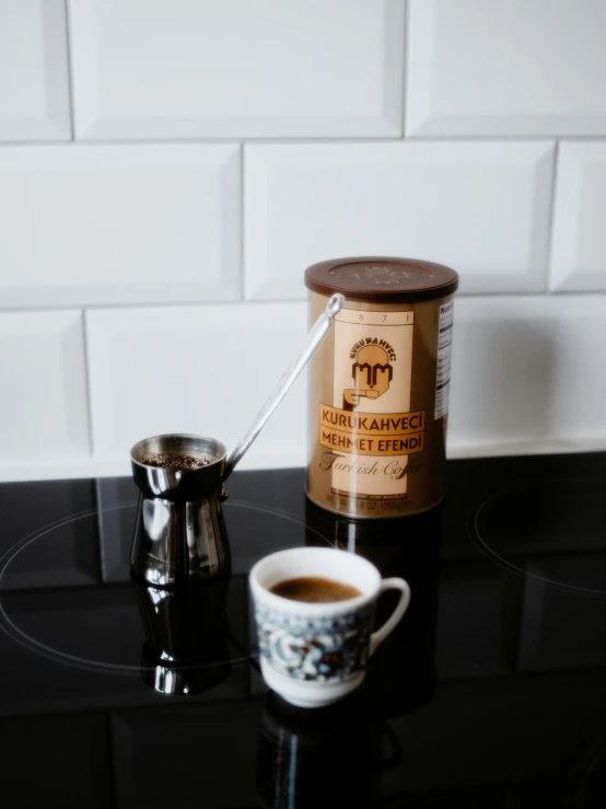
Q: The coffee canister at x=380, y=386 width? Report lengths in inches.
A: 2.9
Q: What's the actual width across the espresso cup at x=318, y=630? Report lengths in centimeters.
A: 7.1
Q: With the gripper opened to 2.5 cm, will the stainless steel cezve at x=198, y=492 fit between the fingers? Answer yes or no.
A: no
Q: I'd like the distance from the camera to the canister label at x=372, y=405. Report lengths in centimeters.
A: 81.2
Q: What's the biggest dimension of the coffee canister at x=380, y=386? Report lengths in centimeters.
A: 13.8
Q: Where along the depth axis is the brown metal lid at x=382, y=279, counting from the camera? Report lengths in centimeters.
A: 82.2
